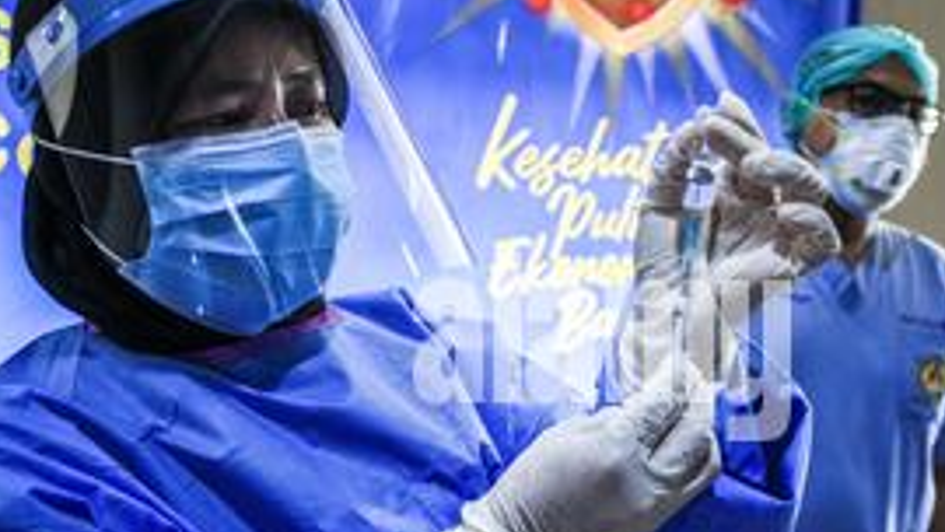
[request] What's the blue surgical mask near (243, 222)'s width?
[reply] about 0.17 meters
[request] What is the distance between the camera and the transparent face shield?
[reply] about 1.21 meters
